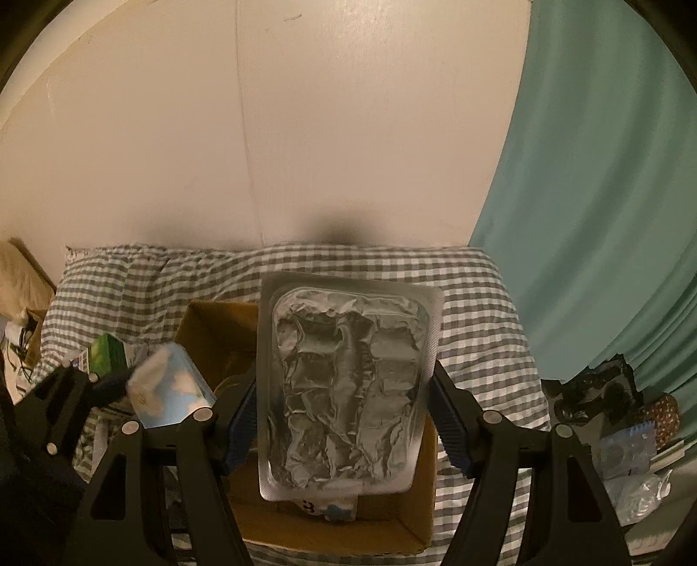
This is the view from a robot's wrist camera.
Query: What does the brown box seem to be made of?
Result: Cardboard
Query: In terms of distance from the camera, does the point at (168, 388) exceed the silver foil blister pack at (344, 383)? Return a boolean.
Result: true
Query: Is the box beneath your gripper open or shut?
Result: The box is open at the top.
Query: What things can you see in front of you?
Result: I can see a silver pack held in my gripper, a brown box, a blue and white pack, a checked cloth, a teal curtain and a pale wall.
